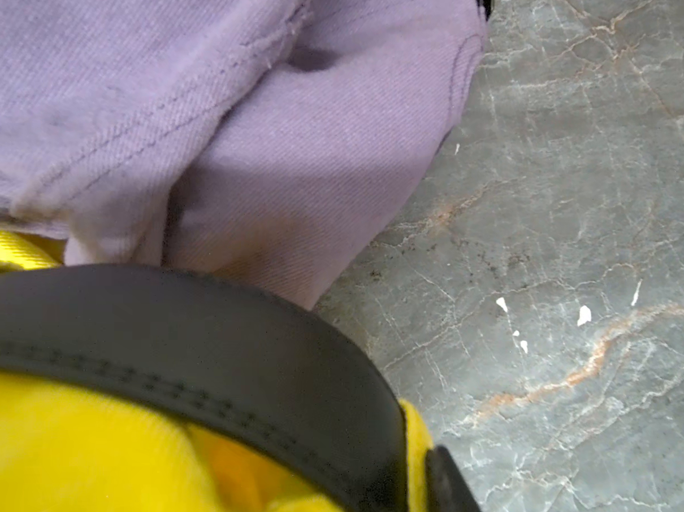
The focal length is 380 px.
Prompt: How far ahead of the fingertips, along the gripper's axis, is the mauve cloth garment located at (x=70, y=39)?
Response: About 62 mm.

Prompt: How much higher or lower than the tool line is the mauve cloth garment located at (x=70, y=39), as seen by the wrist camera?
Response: 89 mm up.

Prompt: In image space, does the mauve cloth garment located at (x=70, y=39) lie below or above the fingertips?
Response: Above.

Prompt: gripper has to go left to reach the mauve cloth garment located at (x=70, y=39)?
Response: Yes.

